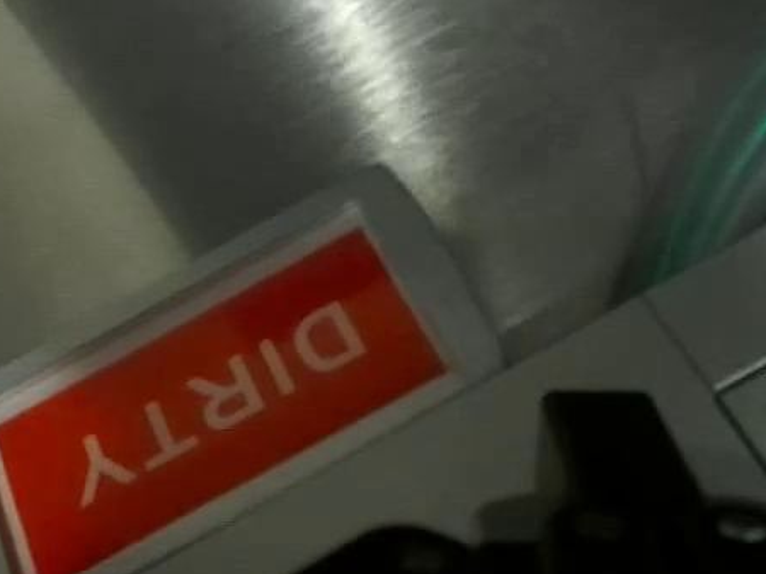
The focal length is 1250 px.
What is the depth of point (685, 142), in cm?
21.5
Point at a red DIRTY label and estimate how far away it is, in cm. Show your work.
Location: (240, 387)
Opposite edges: (1, 507), (401, 294)
Apparent span = √((401 - 1)² + (507 - 294)²) = 453 px
Real span ≈ 7.6 cm
Distance = focal length × real span / apparent span = 1250 × 7.6 / 453 = 21.0 cm
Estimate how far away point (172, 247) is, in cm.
23.6
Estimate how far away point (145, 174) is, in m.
0.247
